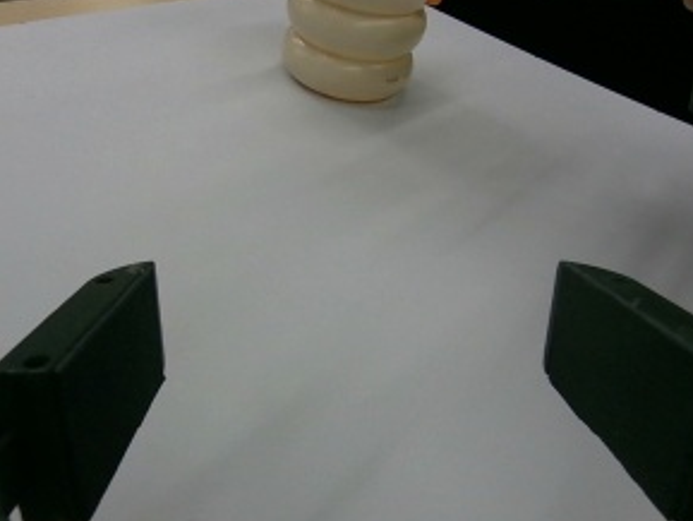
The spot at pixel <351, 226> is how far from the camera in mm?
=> 295
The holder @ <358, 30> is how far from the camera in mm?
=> 348
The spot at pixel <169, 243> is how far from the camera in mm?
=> 256
